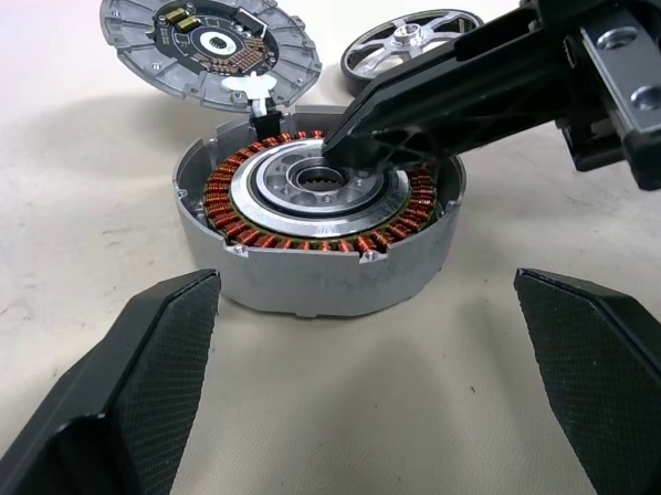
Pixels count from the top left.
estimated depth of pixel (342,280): 110 mm
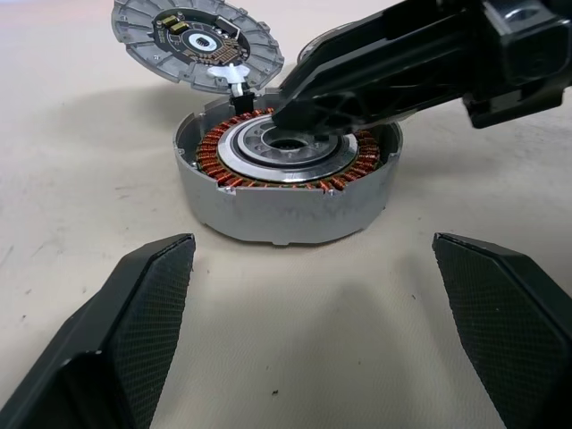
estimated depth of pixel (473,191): 152 mm
